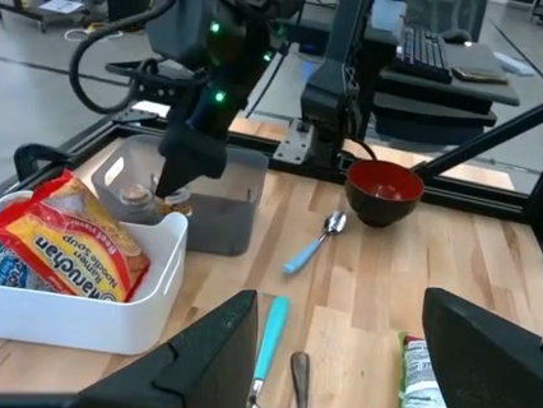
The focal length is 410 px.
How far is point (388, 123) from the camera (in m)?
1.180
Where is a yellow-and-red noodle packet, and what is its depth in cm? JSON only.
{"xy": [60, 230], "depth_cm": 37.3}
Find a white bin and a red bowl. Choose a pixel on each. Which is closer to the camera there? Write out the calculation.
White bin: at (9, 313), depth ~ 36.0 cm
Red bowl: at (383, 204), depth ~ 56.5 cm
Comparison: 36.0 < 56.5
Closer to the camera: white bin
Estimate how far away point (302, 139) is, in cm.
76.0
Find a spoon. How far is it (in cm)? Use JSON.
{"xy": [337, 218], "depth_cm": 60.0}
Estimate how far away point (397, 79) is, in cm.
105.9
